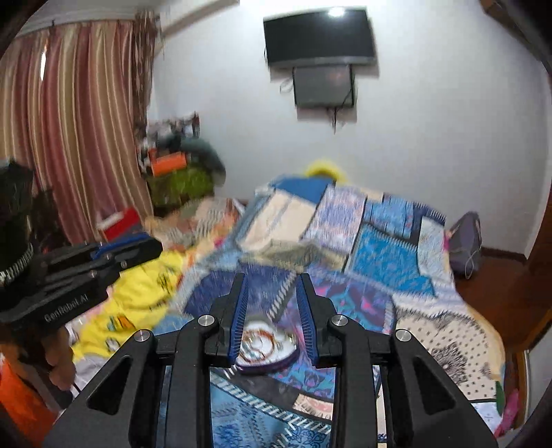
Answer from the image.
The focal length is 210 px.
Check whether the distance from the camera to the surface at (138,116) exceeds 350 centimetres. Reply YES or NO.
NO
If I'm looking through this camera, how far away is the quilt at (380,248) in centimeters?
Around 61.1 centimetres
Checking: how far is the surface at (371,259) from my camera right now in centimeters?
Around 57.4 centimetres
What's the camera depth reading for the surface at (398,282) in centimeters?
Around 47.5 centimetres
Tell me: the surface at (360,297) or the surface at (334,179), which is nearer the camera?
The surface at (360,297)
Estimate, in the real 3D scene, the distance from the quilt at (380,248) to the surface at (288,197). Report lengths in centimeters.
Around 37.7 centimetres
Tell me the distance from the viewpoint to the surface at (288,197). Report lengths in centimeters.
Around 78.9 centimetres
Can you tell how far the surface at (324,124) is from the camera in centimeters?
Around 131.5 centimetres
